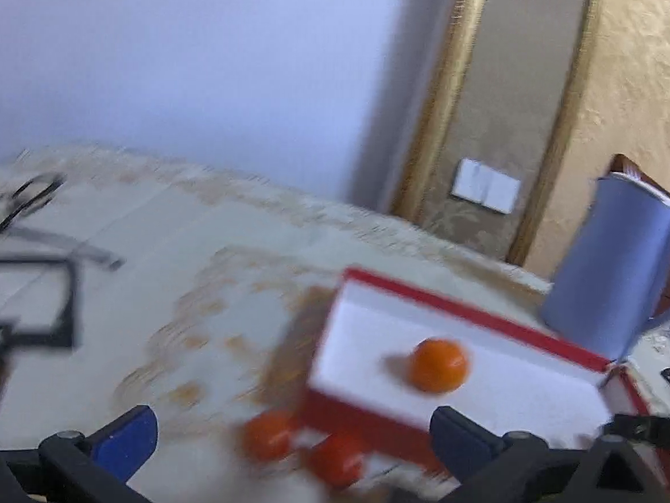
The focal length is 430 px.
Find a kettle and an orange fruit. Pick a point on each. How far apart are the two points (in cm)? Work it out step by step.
Kettle: pixel (617, 264), depth ≈ 41.0 cm
Orange fruit: pixel (439, 366), depth ≈ 28.1 cm
Difference across the image ≈ 30.8 cm
Depth difference = 41.0 − 28.1 = 12.9 cm
Distance = √(difference across the image² + depth difference²) = √(30.8² + 12.9²) = 33.4 cm
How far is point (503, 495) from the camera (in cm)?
6.6
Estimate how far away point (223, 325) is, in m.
0.31
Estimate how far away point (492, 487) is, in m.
0.07
